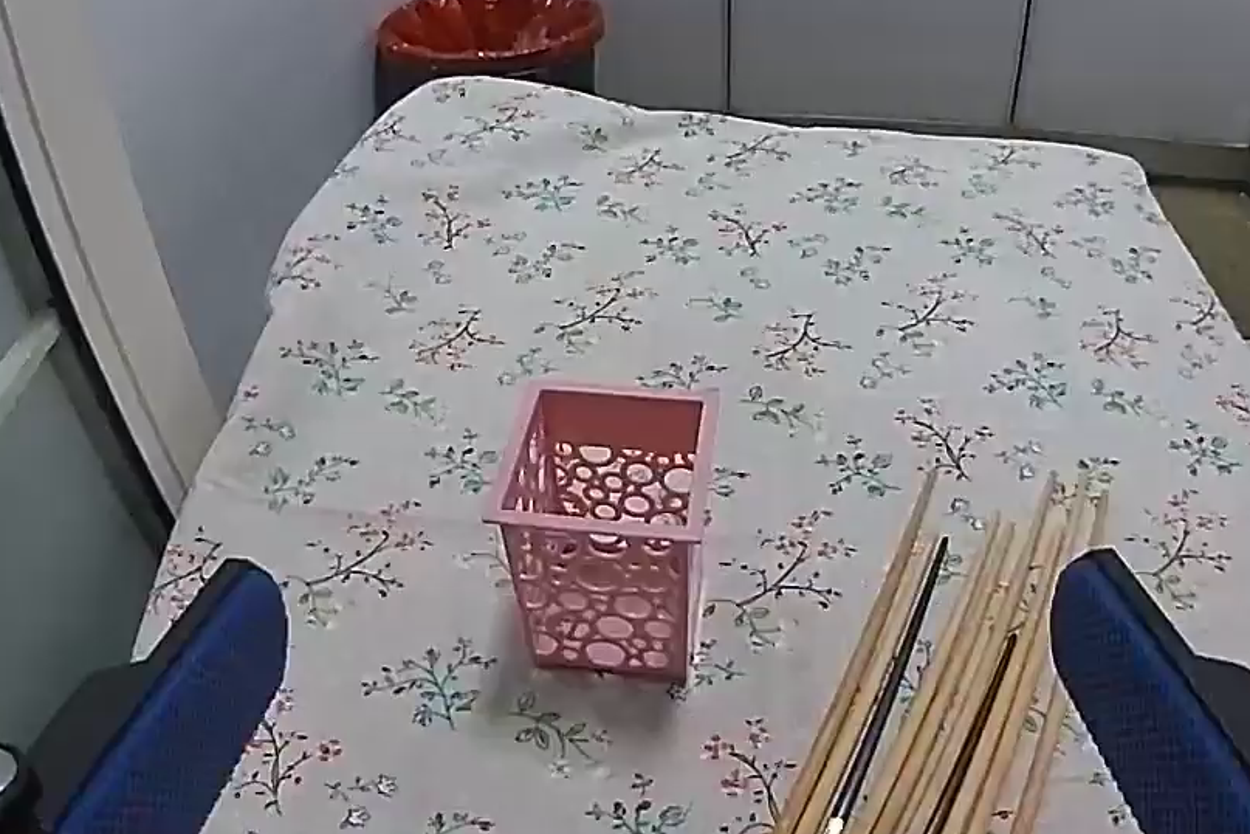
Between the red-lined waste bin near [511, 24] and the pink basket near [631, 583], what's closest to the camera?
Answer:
the pink basket
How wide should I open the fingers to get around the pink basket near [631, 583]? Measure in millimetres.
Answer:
75 mm
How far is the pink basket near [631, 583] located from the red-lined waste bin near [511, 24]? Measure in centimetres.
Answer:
92.0 cm
